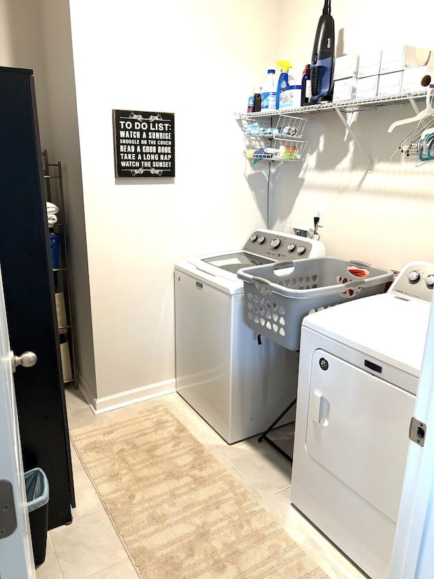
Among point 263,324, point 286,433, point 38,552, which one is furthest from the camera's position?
point 286,433

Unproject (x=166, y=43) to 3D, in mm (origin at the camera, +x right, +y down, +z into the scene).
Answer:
(-278, -1360, 2445)

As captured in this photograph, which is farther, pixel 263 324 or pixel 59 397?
pixel 263 324

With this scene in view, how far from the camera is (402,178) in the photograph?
2125mm

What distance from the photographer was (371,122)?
224 cm

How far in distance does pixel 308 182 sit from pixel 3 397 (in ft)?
7.85

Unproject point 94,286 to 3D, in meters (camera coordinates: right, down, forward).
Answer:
(-0.70, -0.02, 2.54)

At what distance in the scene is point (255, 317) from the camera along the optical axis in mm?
2121

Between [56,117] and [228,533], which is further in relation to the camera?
[56,117]

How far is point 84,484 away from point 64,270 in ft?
4.52

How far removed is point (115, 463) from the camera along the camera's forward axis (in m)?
2.28

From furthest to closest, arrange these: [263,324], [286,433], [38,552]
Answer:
[286,433], [263,324], [38,552]

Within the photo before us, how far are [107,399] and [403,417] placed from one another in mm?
1860

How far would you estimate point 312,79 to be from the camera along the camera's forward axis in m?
2.21

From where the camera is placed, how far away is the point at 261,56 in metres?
2.76

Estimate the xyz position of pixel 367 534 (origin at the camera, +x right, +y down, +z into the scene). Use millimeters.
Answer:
(549, 890, 1601)

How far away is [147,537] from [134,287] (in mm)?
1358

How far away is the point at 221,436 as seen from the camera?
2507 millimetres

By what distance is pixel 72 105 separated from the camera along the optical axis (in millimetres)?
2344

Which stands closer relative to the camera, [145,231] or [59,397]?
[59,397]

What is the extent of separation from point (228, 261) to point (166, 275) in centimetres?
40

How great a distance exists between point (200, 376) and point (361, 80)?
5.82 ft

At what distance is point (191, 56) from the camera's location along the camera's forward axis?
2537mm
